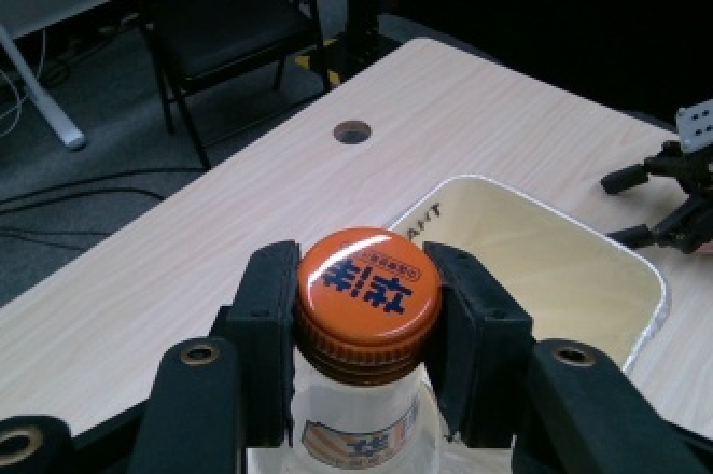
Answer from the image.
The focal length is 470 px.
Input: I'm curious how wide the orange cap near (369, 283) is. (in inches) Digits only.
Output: 1.0
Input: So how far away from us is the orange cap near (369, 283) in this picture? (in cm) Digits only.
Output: 9.1
